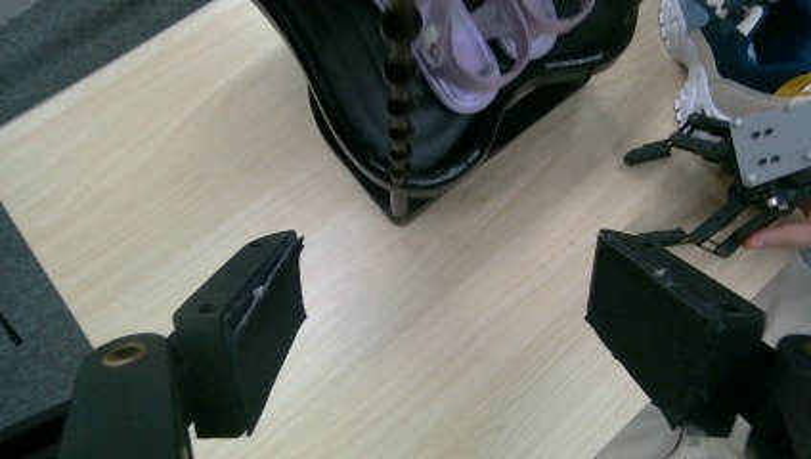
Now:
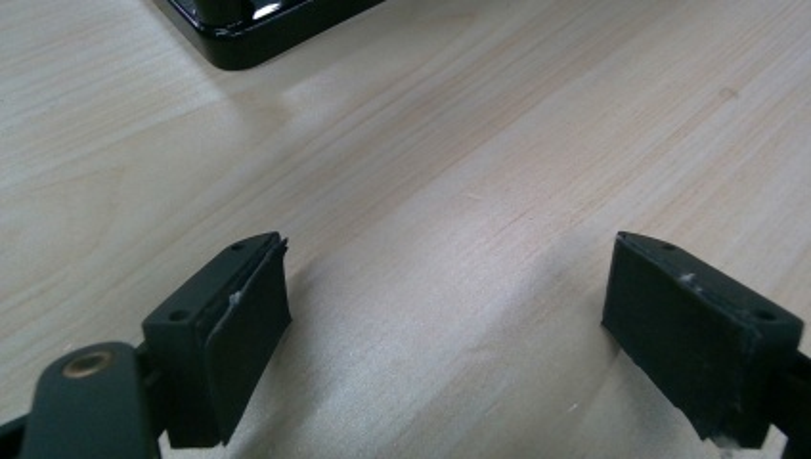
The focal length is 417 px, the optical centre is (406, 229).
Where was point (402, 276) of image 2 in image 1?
[460, 308]
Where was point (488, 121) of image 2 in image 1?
[489, 252]
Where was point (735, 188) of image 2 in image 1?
[563, 281]
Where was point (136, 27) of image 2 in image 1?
[357, 202]
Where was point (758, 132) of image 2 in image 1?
[577, 260]
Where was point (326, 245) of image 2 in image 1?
[438, 298]
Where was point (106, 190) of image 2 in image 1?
[367, 277]
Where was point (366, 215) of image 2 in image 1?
[449, 288]
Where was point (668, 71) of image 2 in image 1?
[555, 231]
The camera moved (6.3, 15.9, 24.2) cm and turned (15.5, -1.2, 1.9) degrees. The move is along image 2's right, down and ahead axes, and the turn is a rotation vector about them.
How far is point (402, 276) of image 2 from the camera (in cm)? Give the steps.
Same point in image 1: (460, 308)
Lens distortion: small
With the camera's turn undone = (460, 308) rotated by (-15.5, 1.2, -1.9) degrees = (479, 433)
Parallax in y = 433 - 276 = 157 px
Pixels from centre = 433 - 229 = 204 px
Depth = (focal length · move down - pixels from centre · move ahead) / parallax = (417 · 15.9 - 204 · 24.2) / 157 = (6630.3 - 4936.8) / 157 = 1693.5 / 157 = 10.8 cm
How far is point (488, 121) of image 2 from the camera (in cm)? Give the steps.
Same point in image 1: (489, 252)
Lens distortion: small
With the camera's turn undone = (489, 252) rotated by (-15.5, 1.2, -1.9) degrees = (506, 367)
Parallax in y = 367 - 121 = 246 px
Pixels from centre = 367 - 229 = 138 px
Depth = (focal length · move down - pixels from centre · move ahead) / parallax = (417 · 15.9 - 138 · 24.2) / 246 = (6630.3 - 3339.6) / 246 = 3290.7 / 246 = 13.4 cm
